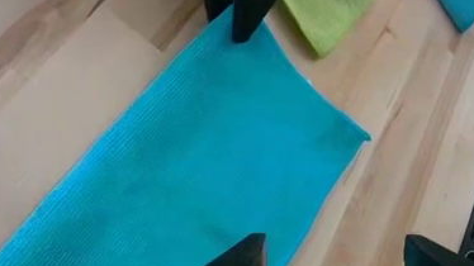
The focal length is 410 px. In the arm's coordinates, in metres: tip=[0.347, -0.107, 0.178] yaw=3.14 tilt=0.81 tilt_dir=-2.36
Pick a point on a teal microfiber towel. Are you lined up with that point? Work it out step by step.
Teal microfiber towel: at (214, 165)
Going straight down, the gripper lands at: (149, 254)
Gap right in the image: about 0.038 m
Gap up in the image: about 0.058 m
Image right, in the arm's axes = (cos(yaw), sin(yaw)) = (cos(3.14), sin(3.14)) = (-1.000, 0.002)
Image up, in the arm's axes = (-sin(yaw), cos(yaw)) = (-0.002, -1.000)
Move = gap right * image right + gap up * image up = 0.038 * (-1.000, 0.002) + 0.058 * (-0.002, -1.000) = (-0.038, -0.058) m
Goal = tip + move = (0.347, -0.107) + (-0.038, -0.058) = (0.309, -0.165) m
Distance to move = sqrt((-0.038)^2 + (-0.058)^2) = 0.069 m
Lined up (within 0.02 m)? 0.069 >= 0.02, so no
